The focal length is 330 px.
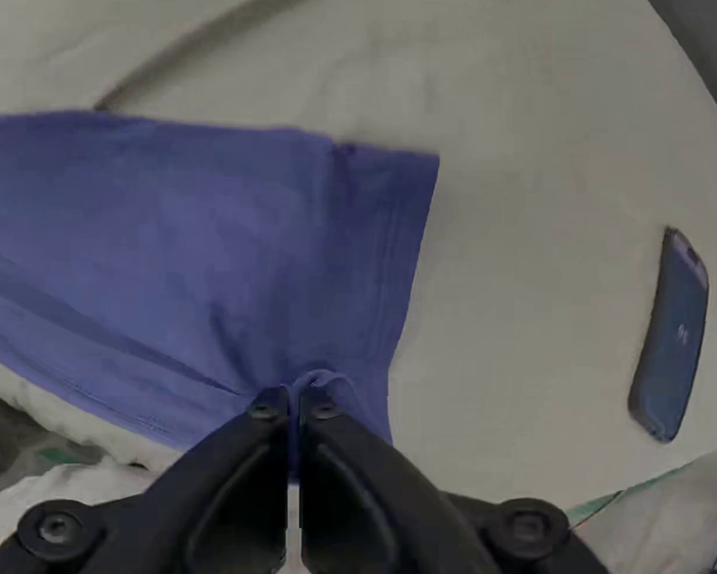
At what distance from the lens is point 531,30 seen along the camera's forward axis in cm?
21.8

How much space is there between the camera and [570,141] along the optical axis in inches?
7.84

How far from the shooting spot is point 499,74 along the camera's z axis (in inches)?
7.71

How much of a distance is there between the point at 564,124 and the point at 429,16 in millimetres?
131

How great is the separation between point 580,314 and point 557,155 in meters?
0.11

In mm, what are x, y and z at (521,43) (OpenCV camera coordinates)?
(148, -191, 210)

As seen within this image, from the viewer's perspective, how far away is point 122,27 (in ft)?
0.55

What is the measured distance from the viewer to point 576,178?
0.653 ft

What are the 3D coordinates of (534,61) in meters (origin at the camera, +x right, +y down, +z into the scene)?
(0.152, -0.169, 0.206)

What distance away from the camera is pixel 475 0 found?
218 mm

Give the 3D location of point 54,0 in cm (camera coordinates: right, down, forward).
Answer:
(-34.6, -34.1, 16.9)

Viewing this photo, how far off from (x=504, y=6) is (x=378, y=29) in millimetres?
162

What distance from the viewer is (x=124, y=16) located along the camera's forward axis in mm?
171

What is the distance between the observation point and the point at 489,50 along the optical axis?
0.20 meters

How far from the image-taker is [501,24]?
212 mm
